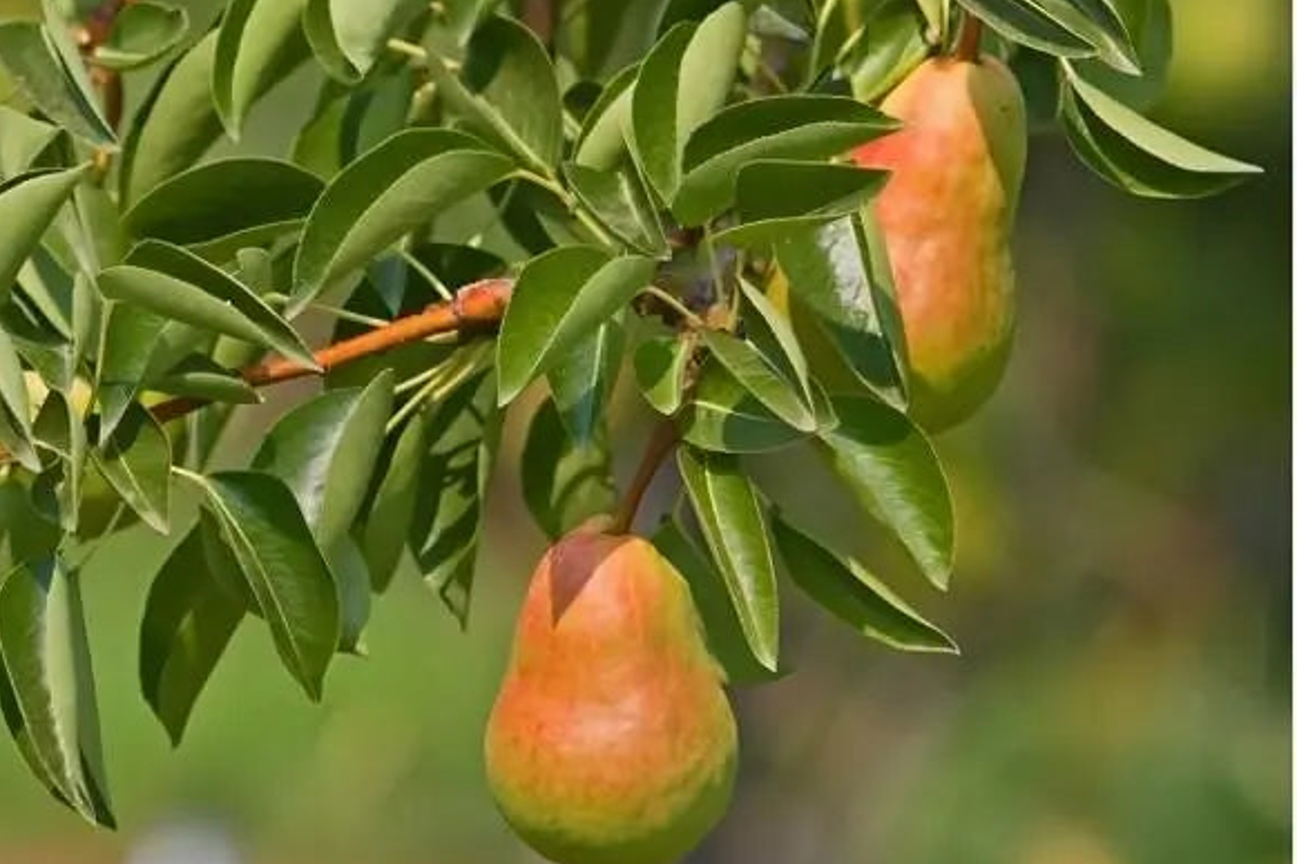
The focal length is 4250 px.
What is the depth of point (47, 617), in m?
1.032
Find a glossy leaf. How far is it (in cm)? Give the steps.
Pixel: (737, 545)
Edges: (695, 449), (775, 668)
Size in the image = √((775 - 695)² + (668 - 449)²) = 233 px
Physical size ≈ 5.8 cm
Distance from the camera = focal length · physical size / size in the image = 4250 · 5.8 / 233 = 105.8 cm
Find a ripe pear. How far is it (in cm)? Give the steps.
Pixel: (954, 226)
Edges: (945, 427), (954, 61)
Size in the image = √((954 - 945)² + (427 - 61)²) = 366 px
Physical size ≈ 9.3 cm
Distance from the camera = focal length · physical size / size in the image = 4250 · 9.3 / 366 = 108.0 cm
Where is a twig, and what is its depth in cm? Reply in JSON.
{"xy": [331, 356], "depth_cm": 106.6}
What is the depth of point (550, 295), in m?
1.029
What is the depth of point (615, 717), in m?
1.091
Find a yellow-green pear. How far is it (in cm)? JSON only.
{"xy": [610, 713], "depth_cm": 109.1}
